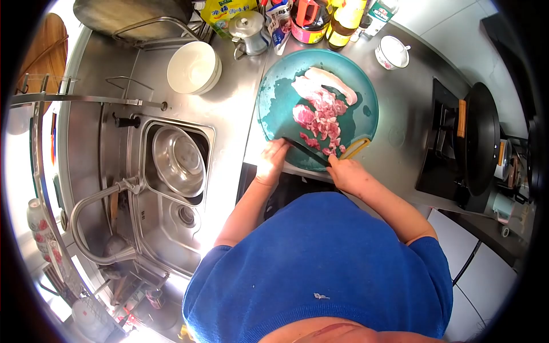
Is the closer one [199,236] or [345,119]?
[345,119]

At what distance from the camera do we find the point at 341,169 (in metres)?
0.367

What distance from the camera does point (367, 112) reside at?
1.473 feet

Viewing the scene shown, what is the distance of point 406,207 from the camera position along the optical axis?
29.0 cm

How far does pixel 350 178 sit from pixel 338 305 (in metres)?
0.264

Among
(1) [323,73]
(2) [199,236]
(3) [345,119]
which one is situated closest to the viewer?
(1) [323,73]

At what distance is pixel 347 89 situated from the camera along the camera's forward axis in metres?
0.424

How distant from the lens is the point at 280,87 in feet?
1.506

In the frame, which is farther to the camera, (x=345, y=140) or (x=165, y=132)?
(x=165, y=132)

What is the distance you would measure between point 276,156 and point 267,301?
32.3 cm

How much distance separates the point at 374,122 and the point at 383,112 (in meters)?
0.068

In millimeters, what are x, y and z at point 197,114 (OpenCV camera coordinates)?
(-237, -145, 505)

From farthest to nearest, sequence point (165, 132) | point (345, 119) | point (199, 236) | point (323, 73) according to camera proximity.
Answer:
1. point (199, 236)
2. point (165, 132)
3. point (345, 119)
4. point (323, 73)

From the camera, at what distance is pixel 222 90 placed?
48.3 cm

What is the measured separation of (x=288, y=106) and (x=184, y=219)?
2.680 ft

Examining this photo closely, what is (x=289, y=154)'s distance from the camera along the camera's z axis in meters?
0.494

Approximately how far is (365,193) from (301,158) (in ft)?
0.698

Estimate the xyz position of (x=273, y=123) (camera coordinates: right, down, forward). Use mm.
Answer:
(1, -103, 481)

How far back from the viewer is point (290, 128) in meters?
0.477

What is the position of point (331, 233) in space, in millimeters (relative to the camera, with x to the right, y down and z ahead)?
(88, 109, 239)

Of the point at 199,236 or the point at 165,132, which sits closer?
the point at 165,132

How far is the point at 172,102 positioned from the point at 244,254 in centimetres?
51.8

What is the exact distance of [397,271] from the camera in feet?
0.523
